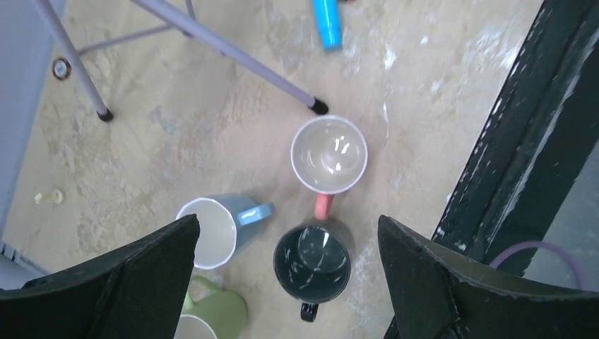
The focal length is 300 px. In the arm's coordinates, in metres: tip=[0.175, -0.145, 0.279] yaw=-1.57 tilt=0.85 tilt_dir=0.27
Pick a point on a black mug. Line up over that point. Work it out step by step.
Black mug: at (315, 247)
Where the gripper would land: (343, 191)
Error right in the picture ≈ -0.051 m
Error up in the picture ≈ -0.089 m
Picture right, in the arm's axes = (cos(yaw), sin(yaw)) = (cos(-1.57), sin(-1.57)) = (0.001, -1.000)
Picture up, in the arm's axes = (-sin(yaw), cos(yaw)) = (1.000, 0.001)
Move = error right × picture right + error up × picture up = -0.051 × (0.001, -1.000) + (-0.089) × (1.000, 0.001) = (-0.089, 0.051) m
Goal = tip + move = (0.175, -0.145) + (-0.089, 0.051) = (0.086, -0.094) m
Distance to move = √((-0.089)² + 0.051²) = 0.103 m
Lined up before moving (within 0.02 m)? 0.103 ≥ 0.02, so no
